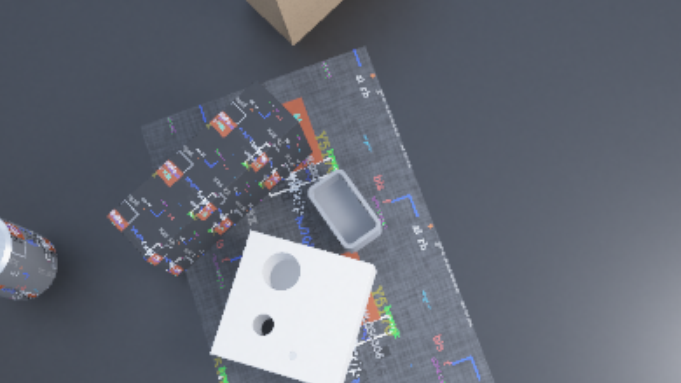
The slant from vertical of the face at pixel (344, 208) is 90°.
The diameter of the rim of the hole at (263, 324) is 2 cm.
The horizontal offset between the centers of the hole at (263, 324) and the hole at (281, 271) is 6 cm.
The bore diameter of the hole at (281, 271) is 4 cm.
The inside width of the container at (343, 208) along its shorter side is 4 cm.
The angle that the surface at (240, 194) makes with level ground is 90°.
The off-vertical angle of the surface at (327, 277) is 90°.
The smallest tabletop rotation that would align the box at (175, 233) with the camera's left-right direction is 43°.
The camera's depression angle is 75°.
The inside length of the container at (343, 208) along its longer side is 7 cm.
